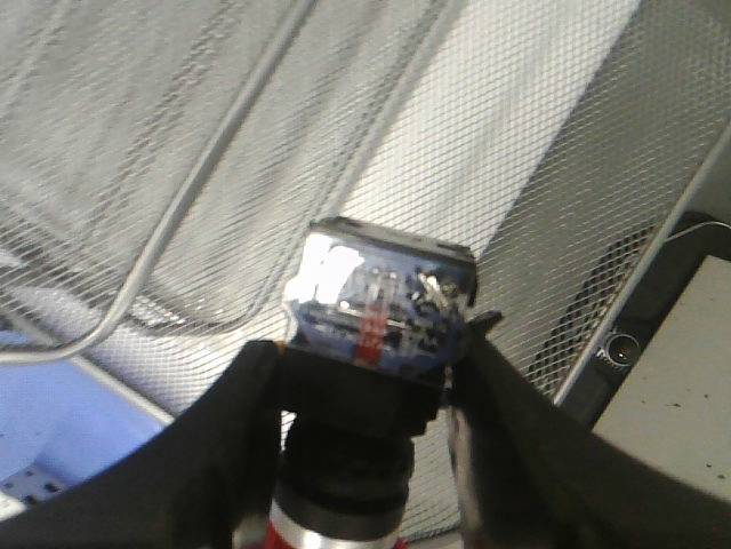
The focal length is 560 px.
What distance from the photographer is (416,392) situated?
0.108m

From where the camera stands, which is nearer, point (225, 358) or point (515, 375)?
point (515, 375)

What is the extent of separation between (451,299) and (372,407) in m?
0.026

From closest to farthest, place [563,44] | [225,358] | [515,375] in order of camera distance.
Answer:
[515,375] → [563,44] → [225,358]

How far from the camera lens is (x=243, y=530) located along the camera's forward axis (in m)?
0.091

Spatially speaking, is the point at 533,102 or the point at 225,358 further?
the point at 225,358

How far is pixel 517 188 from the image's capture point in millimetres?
332

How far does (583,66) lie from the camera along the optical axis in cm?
32.6

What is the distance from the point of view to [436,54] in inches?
13.28

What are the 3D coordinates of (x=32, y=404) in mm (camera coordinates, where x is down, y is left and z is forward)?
(101, 218, 368)

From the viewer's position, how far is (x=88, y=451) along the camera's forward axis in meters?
0.364

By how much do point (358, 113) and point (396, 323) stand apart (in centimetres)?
25.5

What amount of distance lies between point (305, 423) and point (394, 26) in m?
0.281

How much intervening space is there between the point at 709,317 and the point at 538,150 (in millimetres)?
662

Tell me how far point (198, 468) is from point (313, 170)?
28.8 cm

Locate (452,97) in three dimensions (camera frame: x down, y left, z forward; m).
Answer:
(-0.091, -0.052, 0.337)

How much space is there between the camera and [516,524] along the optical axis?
0.078 metres

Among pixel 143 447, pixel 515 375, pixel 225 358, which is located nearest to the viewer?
pixel 143 447

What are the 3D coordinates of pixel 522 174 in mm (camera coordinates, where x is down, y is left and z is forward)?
(-44, -92, 331)

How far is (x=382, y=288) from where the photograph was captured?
0.108 m

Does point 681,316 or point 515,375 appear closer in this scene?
point 515,375

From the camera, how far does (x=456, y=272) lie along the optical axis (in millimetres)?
107

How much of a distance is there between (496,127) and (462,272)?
246 millimetres
